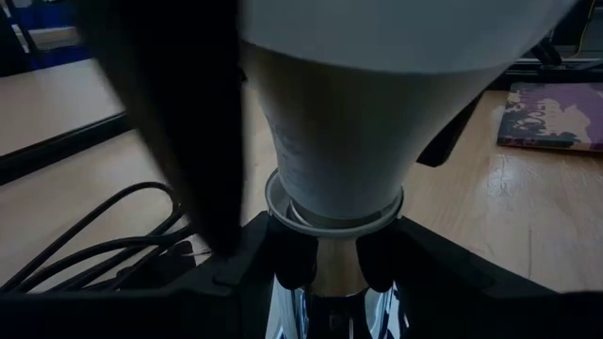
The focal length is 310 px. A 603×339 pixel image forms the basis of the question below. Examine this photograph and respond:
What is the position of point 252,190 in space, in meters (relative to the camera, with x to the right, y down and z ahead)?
(-0.039, 0.014, 0.234)

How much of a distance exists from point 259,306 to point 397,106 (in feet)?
0.182

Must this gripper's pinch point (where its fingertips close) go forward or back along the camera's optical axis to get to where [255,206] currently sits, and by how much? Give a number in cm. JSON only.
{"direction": "forward", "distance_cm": 10.5}

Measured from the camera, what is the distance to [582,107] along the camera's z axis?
0.900ft

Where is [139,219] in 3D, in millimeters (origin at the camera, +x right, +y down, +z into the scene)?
(-117, 34, 217)

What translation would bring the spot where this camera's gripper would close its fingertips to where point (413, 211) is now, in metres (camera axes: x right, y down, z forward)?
(0.061, 0.006, 0.089)

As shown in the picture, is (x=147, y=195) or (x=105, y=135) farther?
(x=105, y=135)

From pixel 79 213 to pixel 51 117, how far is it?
310 mm

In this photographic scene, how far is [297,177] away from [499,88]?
39.8 cm

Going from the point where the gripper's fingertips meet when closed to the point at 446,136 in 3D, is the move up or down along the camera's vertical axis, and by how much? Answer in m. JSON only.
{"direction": "up", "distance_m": 0.030}

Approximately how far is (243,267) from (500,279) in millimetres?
53

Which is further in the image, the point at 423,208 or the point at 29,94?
the point at 29,94

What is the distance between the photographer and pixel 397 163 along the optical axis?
0.066 meters

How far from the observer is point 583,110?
27.1cm

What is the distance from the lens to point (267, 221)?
0.093 m

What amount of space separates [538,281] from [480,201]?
0.064 meters

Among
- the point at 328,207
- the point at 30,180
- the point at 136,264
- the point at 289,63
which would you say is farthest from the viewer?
the point at 30,180

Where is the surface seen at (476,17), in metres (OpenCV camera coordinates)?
(0.024, -0.022, 0.042)

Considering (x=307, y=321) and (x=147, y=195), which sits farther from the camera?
(x=147, y=195)

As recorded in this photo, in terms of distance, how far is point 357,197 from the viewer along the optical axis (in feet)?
0.239

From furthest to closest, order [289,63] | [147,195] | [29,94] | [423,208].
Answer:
[29,94] → [147,195] → [423,208] → [289,63]

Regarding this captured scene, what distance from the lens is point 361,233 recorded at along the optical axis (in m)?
0.080

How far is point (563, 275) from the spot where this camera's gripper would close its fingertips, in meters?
0.126

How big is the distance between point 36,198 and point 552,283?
0.367 m

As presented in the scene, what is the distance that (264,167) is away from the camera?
0.870 feet

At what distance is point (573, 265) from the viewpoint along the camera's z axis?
15.1 cm

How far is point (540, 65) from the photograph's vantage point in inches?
14.43
